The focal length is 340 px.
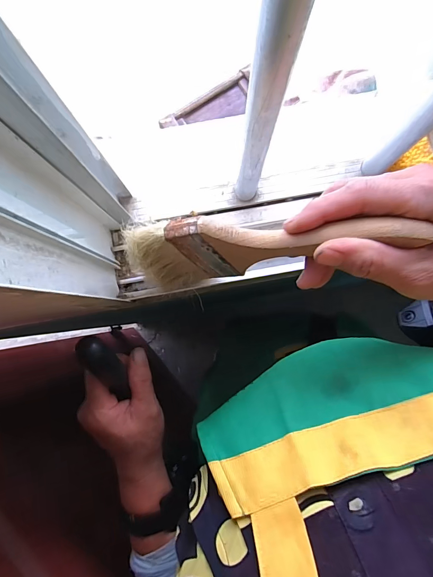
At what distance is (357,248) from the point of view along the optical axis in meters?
0.185

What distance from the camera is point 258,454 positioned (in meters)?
0.225

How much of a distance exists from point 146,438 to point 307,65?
928 mm

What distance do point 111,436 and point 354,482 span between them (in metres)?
0.203

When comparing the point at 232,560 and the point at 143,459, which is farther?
the point at 143,459

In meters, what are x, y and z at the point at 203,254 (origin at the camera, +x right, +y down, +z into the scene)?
(-0.009, -0.023, 0.243)

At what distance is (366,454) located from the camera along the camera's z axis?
19.8 cm

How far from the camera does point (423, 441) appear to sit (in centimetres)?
19.4

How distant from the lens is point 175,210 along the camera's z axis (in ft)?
1.046

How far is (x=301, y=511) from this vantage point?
194 millimetres

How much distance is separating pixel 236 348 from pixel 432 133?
750 millimetres

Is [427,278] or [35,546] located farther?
[35,546]

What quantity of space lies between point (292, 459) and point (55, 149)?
22.0 cm

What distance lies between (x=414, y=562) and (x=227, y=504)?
0.344 feet

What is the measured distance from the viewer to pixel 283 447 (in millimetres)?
219

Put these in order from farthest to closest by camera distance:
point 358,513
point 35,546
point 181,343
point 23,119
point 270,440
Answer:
point 181,343 > point 35,546 > point 270,440 > point 358,513 > point 23,119

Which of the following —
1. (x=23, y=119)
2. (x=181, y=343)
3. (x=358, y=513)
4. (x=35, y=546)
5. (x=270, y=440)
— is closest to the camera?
(x=23, y=119)

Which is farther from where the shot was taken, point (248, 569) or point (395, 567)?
point (248, 569)

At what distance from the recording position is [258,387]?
26.3 centimetres

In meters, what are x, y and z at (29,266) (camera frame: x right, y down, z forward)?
(-0.088, -0.010, 0.163)

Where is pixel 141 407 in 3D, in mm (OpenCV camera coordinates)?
(-69, 110, 308)

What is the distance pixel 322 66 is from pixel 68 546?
3.421ft

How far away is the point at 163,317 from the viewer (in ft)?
4.573
